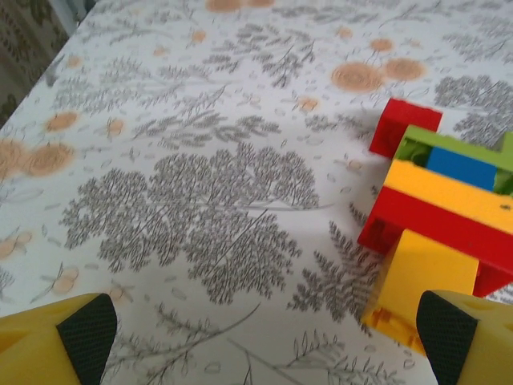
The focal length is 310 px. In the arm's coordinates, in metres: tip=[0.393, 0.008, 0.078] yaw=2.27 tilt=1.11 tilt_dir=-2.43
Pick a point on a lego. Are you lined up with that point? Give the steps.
Lego: pixel (441, 216)
Going straight down, the gripper lands at: (269, 350)
Offset right in the image ≈ 0.081 m
Offset up in the image ≈ 0.048 m
Image right, in the arm's axes = (cos(yaw), sin(yaw)) = (cos(2.27), sin(2.27)) = (-0.644, 0.765)
Image up, in the arm's axes = (-sin(yaw), cos(yaw)) = (-0.765, -0.644)
Move = offset right · image right + offset up · image up = 0.081 · (-0.644, 0.765) + 0.048 · (-0.765, -0.644) = (-0.089, 0.031) m
Goal = tip + move = (0.393, 0.008) + (-0.089, 0.031) = (0.304, 0.039) m
Distance to move = √((-0.089)² + 0.031²) = 0.094 m
Lined up (within 0.02 m)? 0.094 ≥ 0.02, so no
